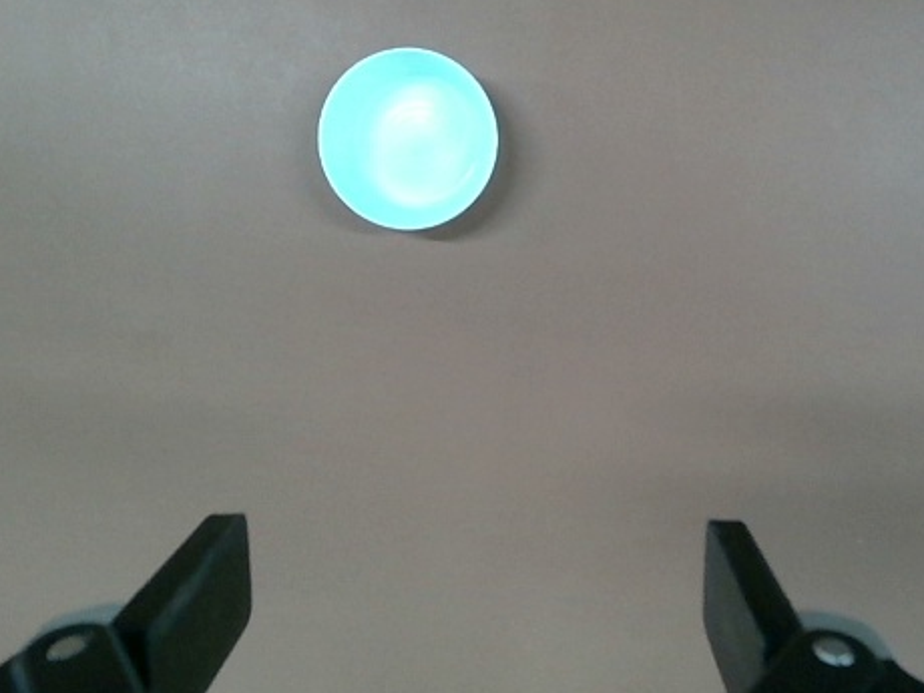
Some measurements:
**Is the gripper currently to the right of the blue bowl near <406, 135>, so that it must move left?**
Yes.

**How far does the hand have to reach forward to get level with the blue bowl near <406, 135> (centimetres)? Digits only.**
41.0

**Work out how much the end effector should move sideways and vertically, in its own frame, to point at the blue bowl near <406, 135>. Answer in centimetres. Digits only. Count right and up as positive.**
-7.8, 9.8

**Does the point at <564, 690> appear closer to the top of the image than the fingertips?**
No.

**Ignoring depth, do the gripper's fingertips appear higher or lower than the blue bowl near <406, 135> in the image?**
Lower.

